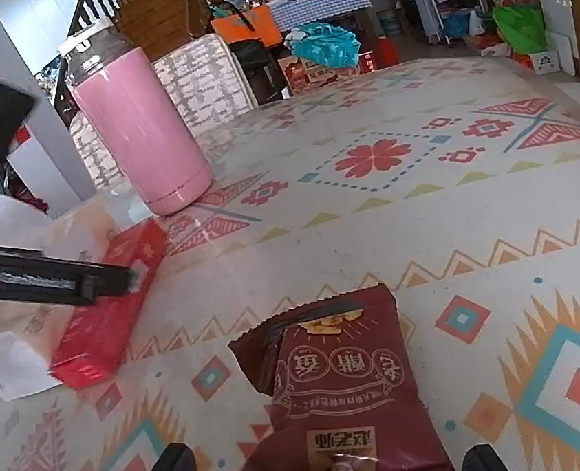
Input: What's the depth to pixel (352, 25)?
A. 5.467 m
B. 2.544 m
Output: B
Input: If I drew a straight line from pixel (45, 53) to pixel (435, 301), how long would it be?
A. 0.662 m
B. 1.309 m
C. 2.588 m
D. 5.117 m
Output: D
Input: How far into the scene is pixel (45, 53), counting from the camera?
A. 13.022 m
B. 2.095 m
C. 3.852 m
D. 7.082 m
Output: C
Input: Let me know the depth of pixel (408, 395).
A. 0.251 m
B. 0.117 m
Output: B
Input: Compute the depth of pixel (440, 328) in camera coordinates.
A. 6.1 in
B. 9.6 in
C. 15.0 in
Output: A
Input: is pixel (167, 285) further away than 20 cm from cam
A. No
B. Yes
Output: B
